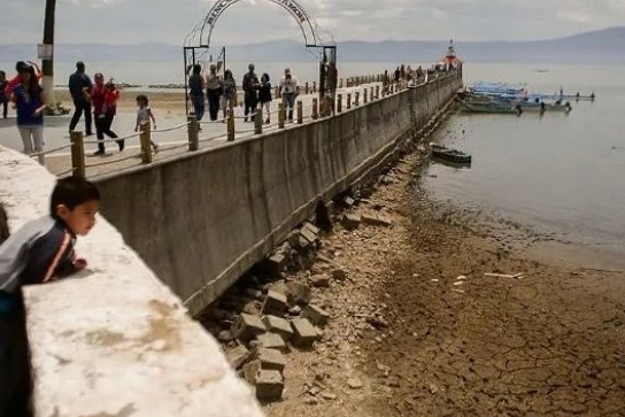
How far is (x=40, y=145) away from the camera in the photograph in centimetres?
1061

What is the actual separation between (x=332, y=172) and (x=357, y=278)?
544 cm

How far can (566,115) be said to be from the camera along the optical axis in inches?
2845

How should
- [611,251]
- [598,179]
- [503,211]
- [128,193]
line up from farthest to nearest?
[598,179] → [503,211] → [611,251] → [128,193]

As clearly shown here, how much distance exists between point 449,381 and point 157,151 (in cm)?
712

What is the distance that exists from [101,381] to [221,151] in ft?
28.4

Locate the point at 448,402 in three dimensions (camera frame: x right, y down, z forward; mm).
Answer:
(2171, 3100, 9106)

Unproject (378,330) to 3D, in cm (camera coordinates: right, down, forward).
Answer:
(132, 244, 1146)

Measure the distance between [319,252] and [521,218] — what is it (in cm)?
1104

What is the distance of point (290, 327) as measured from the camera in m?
10.4

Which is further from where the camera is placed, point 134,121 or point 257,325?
point 134,121

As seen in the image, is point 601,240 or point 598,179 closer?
point 601,240

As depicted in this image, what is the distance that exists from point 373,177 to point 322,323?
1418 cm

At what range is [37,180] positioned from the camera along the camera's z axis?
19.3 feet

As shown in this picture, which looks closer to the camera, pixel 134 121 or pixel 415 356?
pixel 415 356

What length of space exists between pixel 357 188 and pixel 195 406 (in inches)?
763

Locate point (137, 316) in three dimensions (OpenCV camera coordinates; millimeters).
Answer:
(-933, 575, 3037)

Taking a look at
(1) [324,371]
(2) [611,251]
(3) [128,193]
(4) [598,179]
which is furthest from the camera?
(4) [598,179]

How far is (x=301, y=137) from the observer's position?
51.8 ft

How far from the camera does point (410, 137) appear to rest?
36894 millimetres

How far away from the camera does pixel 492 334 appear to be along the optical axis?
1161 centimetres

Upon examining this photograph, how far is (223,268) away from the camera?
35.1ft

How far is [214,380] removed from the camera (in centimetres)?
249
